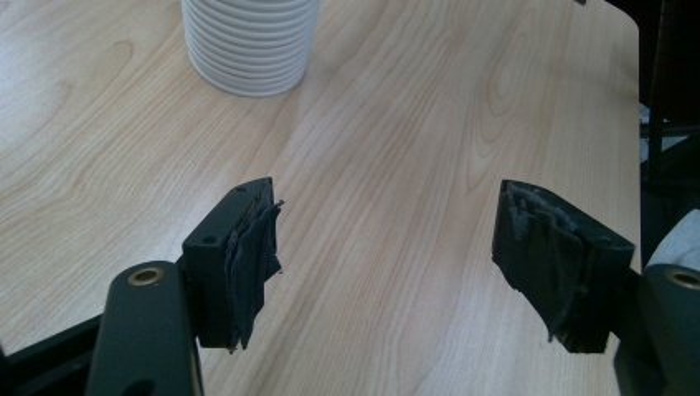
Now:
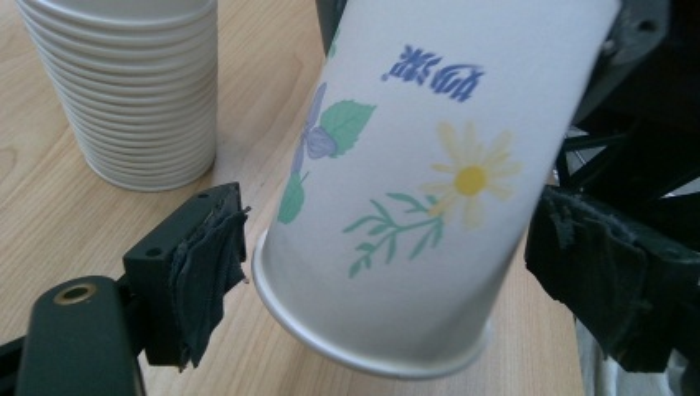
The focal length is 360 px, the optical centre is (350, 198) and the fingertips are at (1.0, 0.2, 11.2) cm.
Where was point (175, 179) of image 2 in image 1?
[269, 86]
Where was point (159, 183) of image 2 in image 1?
[254, 89]
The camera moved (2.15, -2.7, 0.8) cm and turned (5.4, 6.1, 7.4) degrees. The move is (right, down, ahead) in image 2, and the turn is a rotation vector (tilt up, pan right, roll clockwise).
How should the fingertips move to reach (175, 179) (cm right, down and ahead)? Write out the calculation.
Match in image 1: (269, 86)
Lens distortion: small
Without the rotation = (269, 86) rotated by (-5.4, -6.1, -7.4) degrees = (218, 133)
Disparity in y = 133 - 179 = -46 px
Pixels from centre = 133 - 198 = -65 px
Depth = (focal length × move down - pixels from centre × move ahead) / disparity = (360 × (-2.7) - (-65) × 0.8) / (-46) = (-972 - (-52)) / (-46) = -920 / (-46) = 20.0 cm
Right of the camera = (x - centre x) × depth / focal length = (175 - 350) × 20.0 / 360 = -9.7 cm
Down from the camera = (y - centre y) × depth / focal length = (179 - 198) × 20.0 / 360 = -1.1 cm
From the fingertips = (right, down, depth) - fingertips = (-9.7, -1.1, 20.0) - (1.0, 0.2, 11.2) = (-10.7, -1.3, 8.8) cm
Would the fingertips close on that exact spot? no
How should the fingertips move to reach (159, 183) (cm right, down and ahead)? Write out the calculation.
Match in image 1: (254, 89)
Lens distortion: small
Without the rotation = (254, 89) rotated by (-5.4, -6.1, -7.4) degrees = (203, 138)
Disparity in y = 138 - 183 = -45 px
Pixels from centre = 138 - 198 = -60 px
Depth = (focal length × move down - pixels from centre × move ahead) / disparity = (360 × (-2.7) - (-60) × 0.8) / (-45) = (-972 - (-48)) / (-45) = -924 / (-45) = 20.5 cm
Right of the camera = (x - centre x) × depth / focal length = (159 - 350) × 20.5 / 360 = -10.9 cm
Down from the camera = (y - centre y) × depth / focal length = (183 - 198) × 20.5 / 360 = -0.9 cm
From the fingertips = (right, down, depth) - fingertips = (-10.9, -0.9, 20.5) - (1.0, 0.2, 11.2) = (-11.9, -1.1, 9.3) cm
Would the fingertips close on that exact spot? no
